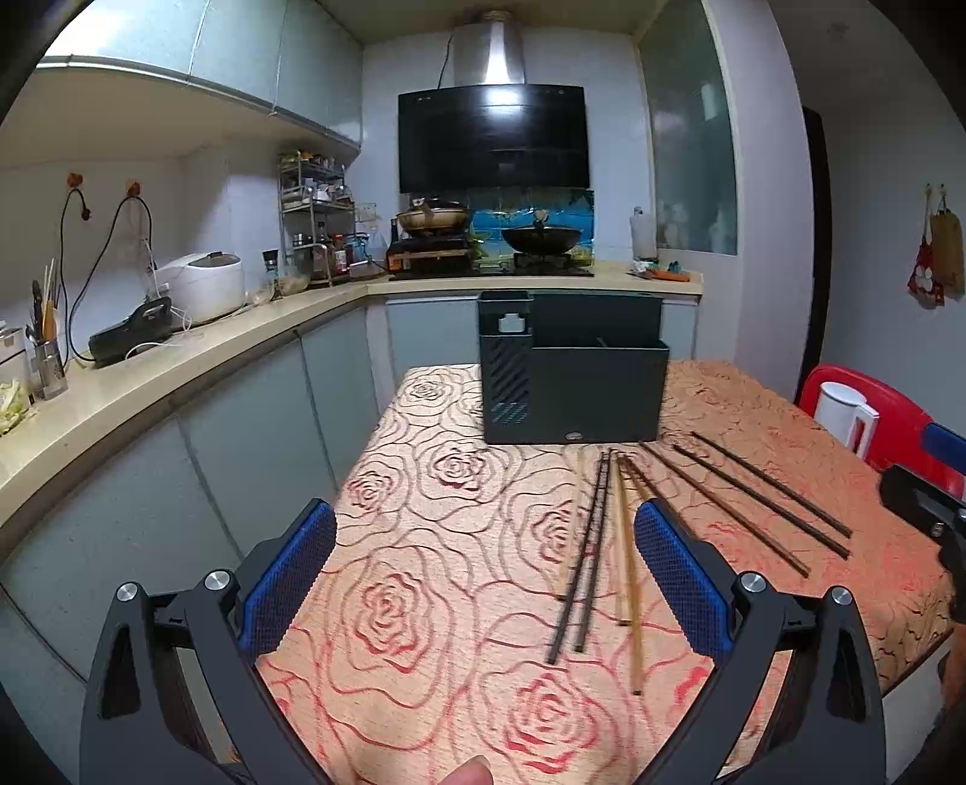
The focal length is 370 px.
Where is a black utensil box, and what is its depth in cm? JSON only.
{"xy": [572, 366], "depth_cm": 37.5}
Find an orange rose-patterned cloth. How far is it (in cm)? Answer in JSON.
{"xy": [407, 666], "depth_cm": 17.8}
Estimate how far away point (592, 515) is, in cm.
29.8
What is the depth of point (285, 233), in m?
1.25
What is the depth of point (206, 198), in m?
0.88
